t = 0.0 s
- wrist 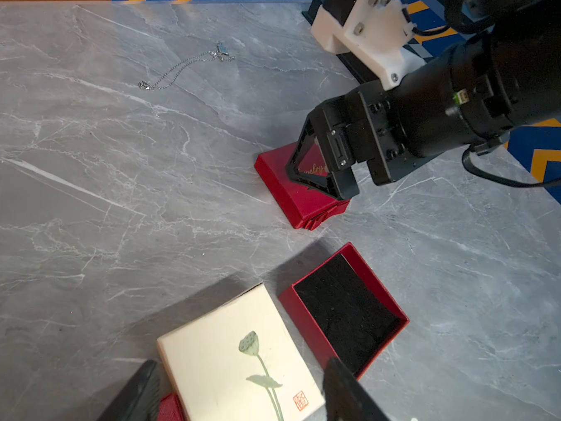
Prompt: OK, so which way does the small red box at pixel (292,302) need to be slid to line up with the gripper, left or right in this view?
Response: left

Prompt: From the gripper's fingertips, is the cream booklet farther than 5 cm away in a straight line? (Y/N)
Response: Y

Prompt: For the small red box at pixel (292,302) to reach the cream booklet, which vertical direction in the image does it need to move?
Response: down

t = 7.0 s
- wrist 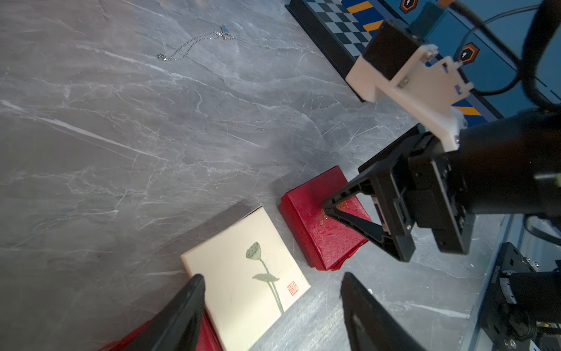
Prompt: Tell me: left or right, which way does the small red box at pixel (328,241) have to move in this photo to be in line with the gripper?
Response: left

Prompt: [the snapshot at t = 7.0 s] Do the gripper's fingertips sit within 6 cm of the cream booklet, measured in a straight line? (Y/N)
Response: N

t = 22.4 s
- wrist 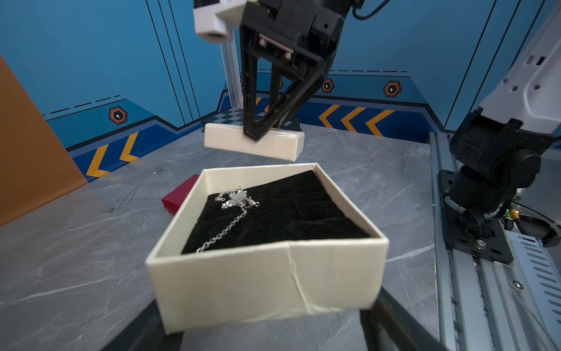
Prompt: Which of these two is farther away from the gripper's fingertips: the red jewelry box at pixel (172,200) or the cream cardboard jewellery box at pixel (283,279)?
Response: red jewelry box

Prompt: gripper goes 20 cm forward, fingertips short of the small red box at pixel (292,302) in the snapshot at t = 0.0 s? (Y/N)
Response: N

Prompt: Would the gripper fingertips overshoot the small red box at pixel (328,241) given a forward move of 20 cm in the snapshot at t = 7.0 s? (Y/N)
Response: Y

